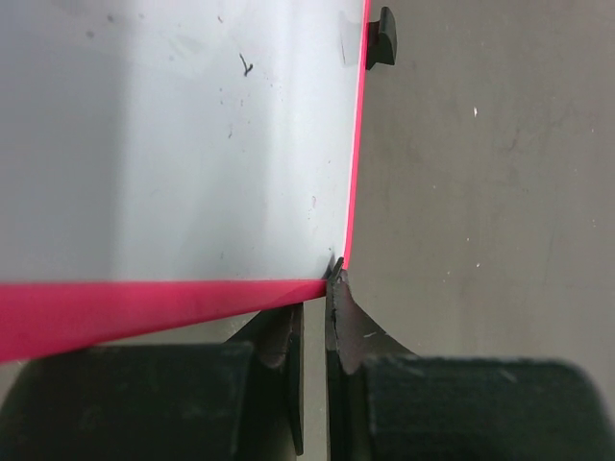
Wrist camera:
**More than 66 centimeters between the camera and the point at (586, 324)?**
no

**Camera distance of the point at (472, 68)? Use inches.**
10.0 inches

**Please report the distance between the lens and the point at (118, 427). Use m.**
0.030 meters

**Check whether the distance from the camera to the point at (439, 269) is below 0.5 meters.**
yes

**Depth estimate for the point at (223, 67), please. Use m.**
0.099 meters

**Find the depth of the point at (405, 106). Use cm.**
22.2 centimeters

